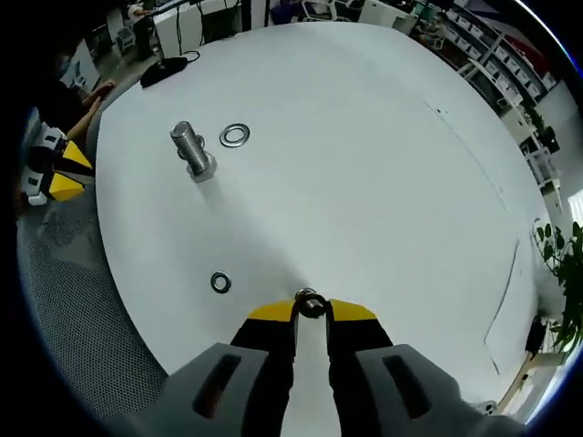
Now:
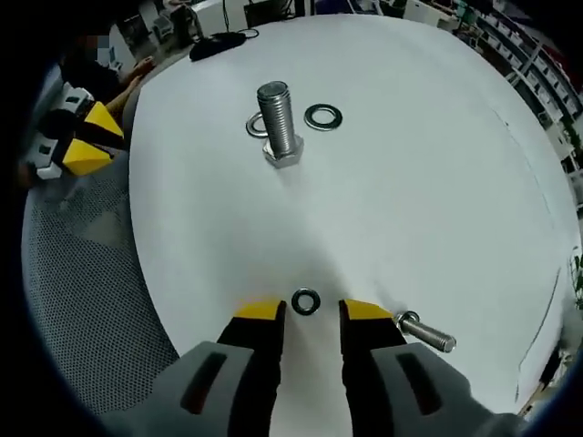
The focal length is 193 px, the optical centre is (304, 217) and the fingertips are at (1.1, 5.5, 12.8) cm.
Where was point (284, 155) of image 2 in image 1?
[201, 171]
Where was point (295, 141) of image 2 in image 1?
[208, 160]
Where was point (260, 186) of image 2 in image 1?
[187, 198]
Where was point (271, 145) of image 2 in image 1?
[190, 165]
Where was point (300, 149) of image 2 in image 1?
[213, 166]
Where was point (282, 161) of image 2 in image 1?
[201, 177]
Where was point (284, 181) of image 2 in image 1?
[203, 193]
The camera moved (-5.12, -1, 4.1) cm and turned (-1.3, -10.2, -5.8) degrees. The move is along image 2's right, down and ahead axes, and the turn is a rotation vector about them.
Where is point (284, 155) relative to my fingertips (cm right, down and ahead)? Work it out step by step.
In image 1: (201, 171)
Lens distortion: too large to triangulate
Depth ≈ 14.2 cm
Right of the camera ≈ -1.5 cm
Down from the camera ≈ -4.8 cm
From the fingertips = (right, down, depth) − fingertips = (-1.5, -4.8, 14.2) − (1.1, 5.5, 12.8) = (-2.6, -10.3, 1.4) cm
Between the fingers? no
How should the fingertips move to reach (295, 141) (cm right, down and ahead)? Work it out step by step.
In image 1: (208, 160)
Lens distortion: too large to triangulate
Depth ≈ 14.1 cm
Right of the camera ≈ -0.7 cm
Down from the camera ≈ -5.9 cm
From the fingertips = (right, down, depth) − fingertips = (-0.7, -5.9, 14.1) − (1.1, 5.5, 12.8) = (-1.8, -11.4, 1.3) cm
Between the fingers? no
